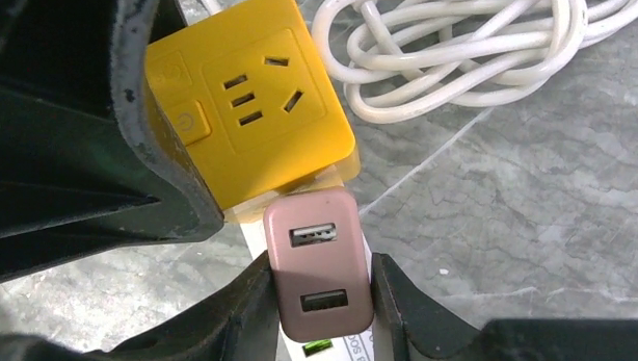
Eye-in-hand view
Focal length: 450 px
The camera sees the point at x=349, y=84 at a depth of 21 centimeters.
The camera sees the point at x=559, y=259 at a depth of 22 centimeters.
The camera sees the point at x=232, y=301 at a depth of 10 centimeters.
